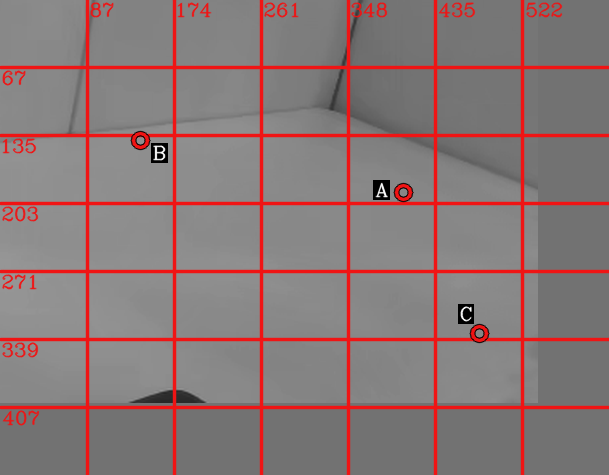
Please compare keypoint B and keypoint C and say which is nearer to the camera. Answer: keypoint C
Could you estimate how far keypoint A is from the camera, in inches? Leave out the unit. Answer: 32
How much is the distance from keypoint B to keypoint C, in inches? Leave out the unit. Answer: 12
